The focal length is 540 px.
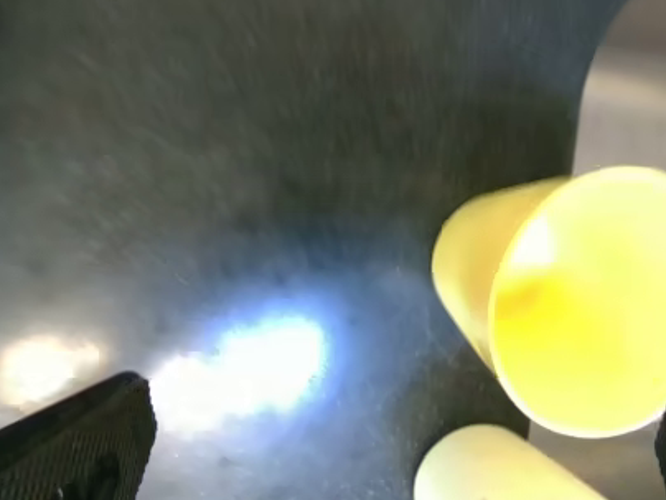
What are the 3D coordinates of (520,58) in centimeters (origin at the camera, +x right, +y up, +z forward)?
(8.5, 8.7, 23.6)

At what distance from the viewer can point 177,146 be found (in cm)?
21.1

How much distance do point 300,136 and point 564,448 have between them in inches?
7.59

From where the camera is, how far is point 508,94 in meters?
0.24

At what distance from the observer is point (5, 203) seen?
0.20m

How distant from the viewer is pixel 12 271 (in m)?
0.20

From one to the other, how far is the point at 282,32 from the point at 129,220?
0.10 metres

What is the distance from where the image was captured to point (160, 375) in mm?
215

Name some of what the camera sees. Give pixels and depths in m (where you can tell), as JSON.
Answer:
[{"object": "white cup", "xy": [523, 492], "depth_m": 0.168}, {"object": "yellow cup", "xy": [605, 301]}]

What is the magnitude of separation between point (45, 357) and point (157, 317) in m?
0.04

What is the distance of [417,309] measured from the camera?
0.23 metres

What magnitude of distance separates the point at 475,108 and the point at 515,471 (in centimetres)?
15.0

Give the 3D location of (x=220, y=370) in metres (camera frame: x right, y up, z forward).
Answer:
(-0.045, -0.049, 0.220)

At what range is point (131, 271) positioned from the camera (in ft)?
0.69

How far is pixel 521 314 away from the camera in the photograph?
0.22 meters
